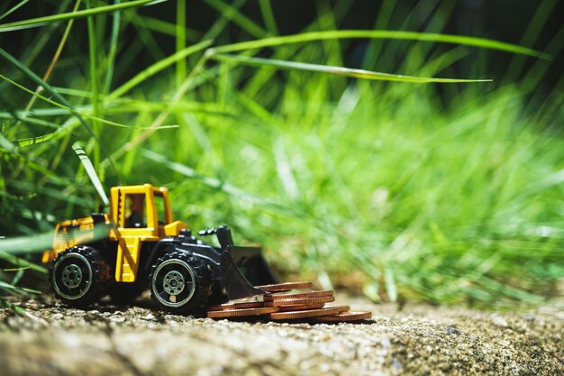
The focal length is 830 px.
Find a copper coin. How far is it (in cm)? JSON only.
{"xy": [241, 312], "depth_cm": 21.6}
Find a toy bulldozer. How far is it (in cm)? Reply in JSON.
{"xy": [150, 256], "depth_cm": 22.5}
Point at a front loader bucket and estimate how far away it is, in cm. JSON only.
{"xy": [245, 271], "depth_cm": 23.7}
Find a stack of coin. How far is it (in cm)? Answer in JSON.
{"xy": [288, 306], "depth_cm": 21.4}
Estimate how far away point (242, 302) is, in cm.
21.8
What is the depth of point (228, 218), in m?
0.319
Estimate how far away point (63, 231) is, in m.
0.233
